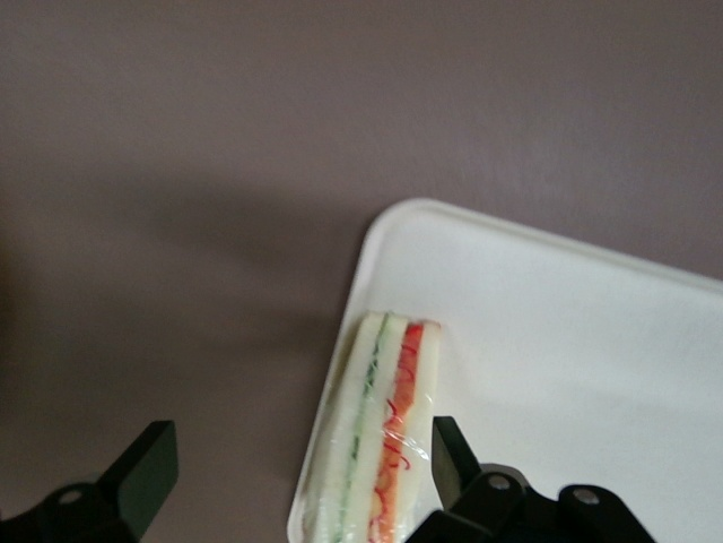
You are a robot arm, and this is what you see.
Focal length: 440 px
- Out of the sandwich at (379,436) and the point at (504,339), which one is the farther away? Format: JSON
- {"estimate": "point at (504,339)"}
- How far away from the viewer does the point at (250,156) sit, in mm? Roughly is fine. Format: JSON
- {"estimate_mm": 267}
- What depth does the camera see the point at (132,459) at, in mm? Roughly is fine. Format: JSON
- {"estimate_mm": 118}
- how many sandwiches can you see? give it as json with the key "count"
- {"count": 1}
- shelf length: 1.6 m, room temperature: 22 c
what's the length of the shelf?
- the shelf is 1.6 m long.
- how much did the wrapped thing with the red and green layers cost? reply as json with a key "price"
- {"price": "can't tell from the photo"}
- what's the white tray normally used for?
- it's normally used for holding or serving food and other items.
